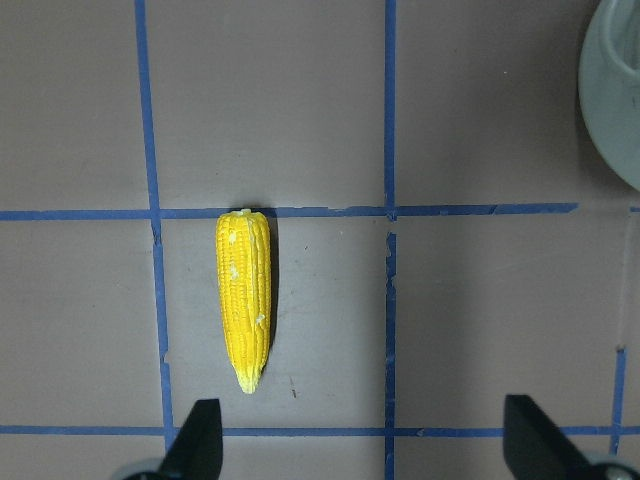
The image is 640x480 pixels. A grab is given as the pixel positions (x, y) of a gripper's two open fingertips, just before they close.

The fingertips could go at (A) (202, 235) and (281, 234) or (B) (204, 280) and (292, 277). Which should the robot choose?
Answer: B

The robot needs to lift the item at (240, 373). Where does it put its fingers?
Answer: [[215, 303], [282, 301]]

